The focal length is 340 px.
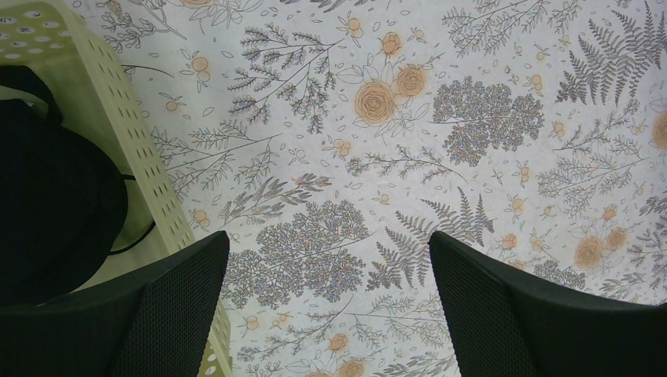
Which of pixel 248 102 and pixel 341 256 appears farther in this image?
pixel 341 256

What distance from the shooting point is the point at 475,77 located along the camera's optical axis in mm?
335

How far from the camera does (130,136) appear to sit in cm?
22.5

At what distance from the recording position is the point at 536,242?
387 millimetres

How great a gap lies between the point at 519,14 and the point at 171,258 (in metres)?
0.382

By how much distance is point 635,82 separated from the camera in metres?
0.376

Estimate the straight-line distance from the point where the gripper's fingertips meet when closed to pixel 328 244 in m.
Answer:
0.188

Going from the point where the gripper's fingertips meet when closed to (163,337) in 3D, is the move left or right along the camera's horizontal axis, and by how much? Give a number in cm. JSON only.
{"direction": "left", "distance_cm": 4.5}

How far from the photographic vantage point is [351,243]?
33.9cm

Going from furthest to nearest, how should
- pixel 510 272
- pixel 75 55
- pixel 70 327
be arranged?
1. pixel 75 55
2. pixel 510 272
3. pixel 70 327

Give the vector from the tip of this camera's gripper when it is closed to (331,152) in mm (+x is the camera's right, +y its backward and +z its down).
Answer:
(-1, -169, -56)

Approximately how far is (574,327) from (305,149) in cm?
26.9

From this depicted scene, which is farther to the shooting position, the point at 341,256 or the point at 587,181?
the point at 587,181

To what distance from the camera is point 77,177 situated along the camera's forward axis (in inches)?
8.92

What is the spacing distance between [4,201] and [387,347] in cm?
35.7

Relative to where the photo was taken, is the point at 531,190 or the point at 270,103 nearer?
the point at 270,103

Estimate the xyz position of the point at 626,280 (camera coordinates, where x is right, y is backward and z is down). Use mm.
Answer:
(373, -428, 113)

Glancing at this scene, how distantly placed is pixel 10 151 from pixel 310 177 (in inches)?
8.55

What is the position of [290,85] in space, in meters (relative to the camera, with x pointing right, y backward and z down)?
(-0.040, -0.300, -0.095)

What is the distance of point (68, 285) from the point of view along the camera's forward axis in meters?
0.249

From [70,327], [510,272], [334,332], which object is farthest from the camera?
[334,332]

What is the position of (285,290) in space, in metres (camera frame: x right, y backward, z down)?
(-0.049, -0.334, 0.097)

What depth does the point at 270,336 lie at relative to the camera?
0.340 meters

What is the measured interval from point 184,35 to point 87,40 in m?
0.081

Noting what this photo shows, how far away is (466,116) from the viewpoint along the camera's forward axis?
1.118 ft

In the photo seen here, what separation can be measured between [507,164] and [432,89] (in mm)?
119

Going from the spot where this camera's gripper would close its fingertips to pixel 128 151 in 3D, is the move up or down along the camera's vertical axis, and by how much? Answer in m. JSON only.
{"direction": "up", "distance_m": 0.043}
